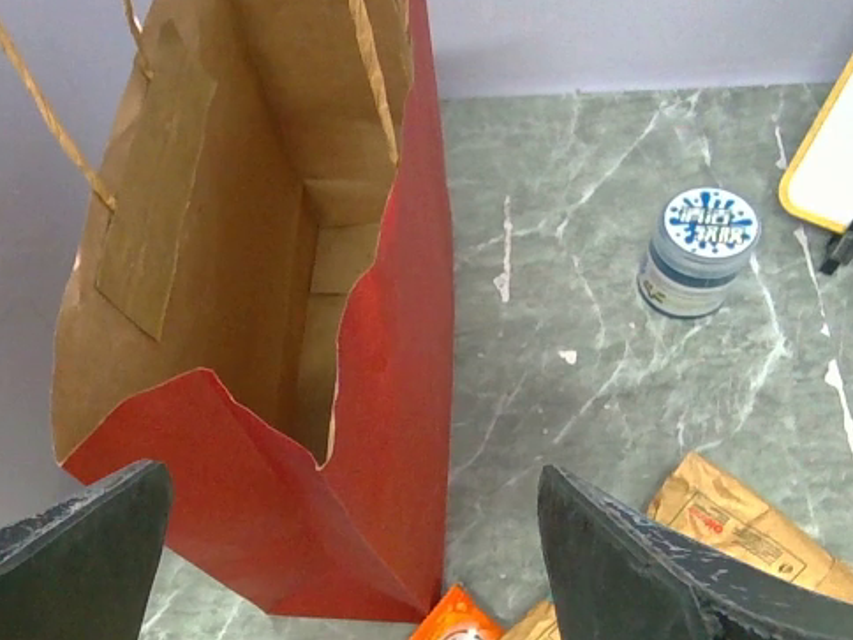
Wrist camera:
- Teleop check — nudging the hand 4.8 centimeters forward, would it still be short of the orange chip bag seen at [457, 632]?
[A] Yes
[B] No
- A
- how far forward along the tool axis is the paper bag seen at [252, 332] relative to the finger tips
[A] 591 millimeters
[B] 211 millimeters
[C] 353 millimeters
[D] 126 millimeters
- B
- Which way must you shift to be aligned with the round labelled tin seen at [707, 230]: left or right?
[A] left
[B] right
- B
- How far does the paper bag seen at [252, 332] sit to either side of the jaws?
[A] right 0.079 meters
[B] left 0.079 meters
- B
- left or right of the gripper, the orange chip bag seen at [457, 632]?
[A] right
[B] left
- A
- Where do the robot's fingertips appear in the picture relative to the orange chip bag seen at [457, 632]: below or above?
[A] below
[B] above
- B
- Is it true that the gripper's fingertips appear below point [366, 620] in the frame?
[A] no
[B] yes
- A
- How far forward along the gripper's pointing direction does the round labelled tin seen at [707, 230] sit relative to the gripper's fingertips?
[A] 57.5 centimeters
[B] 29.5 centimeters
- B
